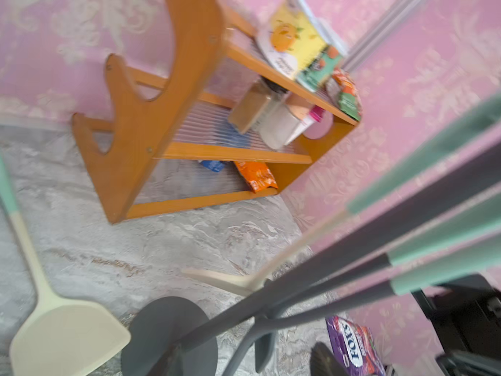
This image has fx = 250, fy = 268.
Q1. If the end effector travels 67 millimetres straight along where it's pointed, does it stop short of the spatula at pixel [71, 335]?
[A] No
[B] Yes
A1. B

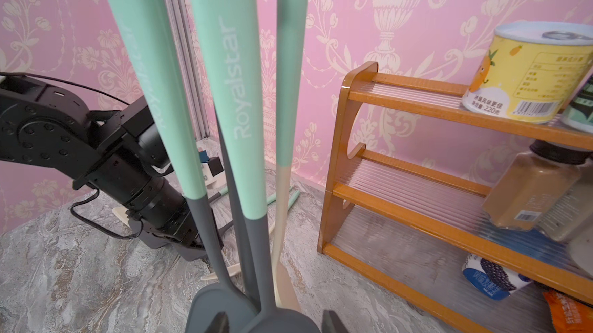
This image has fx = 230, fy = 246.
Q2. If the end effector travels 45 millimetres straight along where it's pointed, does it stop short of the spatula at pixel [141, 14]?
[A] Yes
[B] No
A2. B

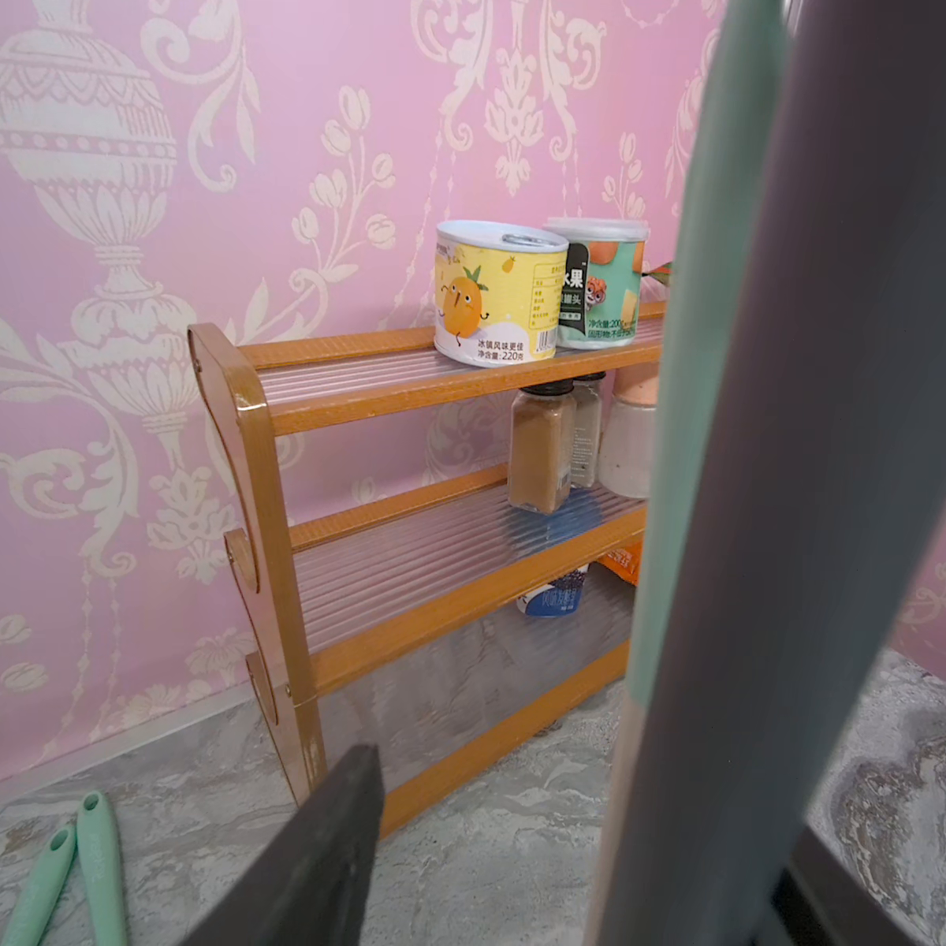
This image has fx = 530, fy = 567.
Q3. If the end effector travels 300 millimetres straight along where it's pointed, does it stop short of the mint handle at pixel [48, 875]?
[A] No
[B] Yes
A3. A

